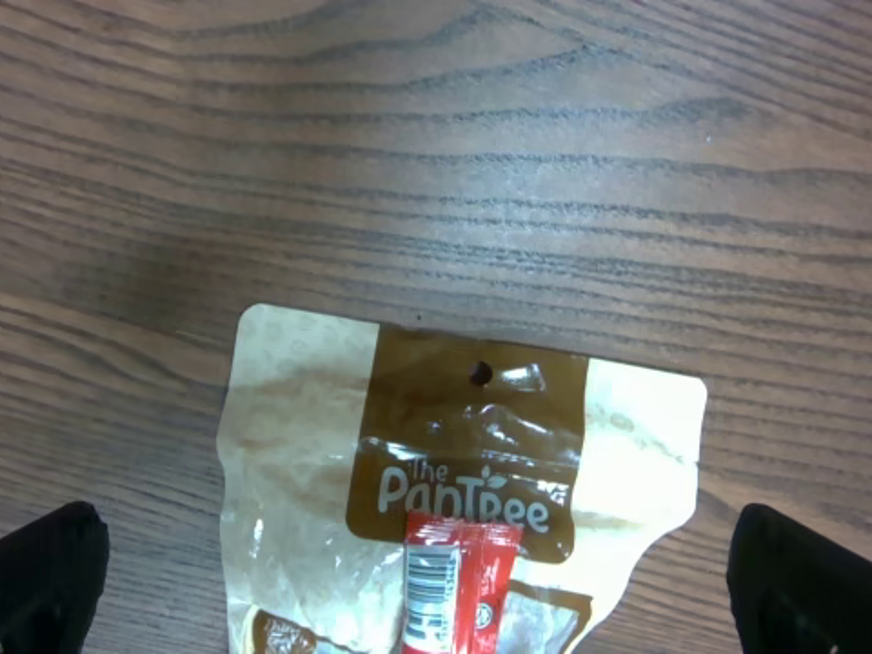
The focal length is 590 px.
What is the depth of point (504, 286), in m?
0.191
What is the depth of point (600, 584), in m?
0.193
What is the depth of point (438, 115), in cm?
17.9
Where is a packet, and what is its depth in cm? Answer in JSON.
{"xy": [391, 420], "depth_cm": 18.3}
